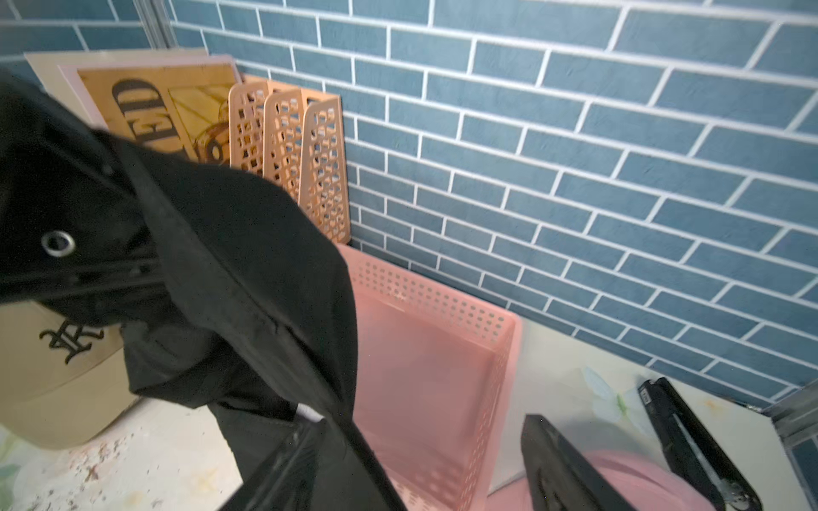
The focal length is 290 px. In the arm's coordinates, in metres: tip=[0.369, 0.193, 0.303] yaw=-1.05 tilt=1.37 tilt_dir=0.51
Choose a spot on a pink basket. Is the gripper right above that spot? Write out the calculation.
Pink basket: at (439, 341)
Spot straight below the gripper: below the picture
Gap right in the picture ≈ 0.064 m
Gap up in the picture ≈ 0.266 m
Picture right, in the arm's axes = (cos(yaw), sin(yaw)) = (cos(-1.05), sin(-1.05)) = (0.498, -0.867)
Picture up, in the arm's axes = (-sin(yaw), cos(yaw)) = (0.867, 0.498)
Move = gap right × picture right + gap up × picture up = 0.064 × (0.498, -0.867) + 0.266 × (0.867, 0.498) = (0.262, 0.077) m
Goal = tip + move = (0.369, 0.193) + (0.262, 0.077) = (0.631, 0.270) m
Distance to move = √(0.262² + 0.077²) = 0.273 m
Lined up (within 0.02 m)? 0.273 ≥ 0.02, so no
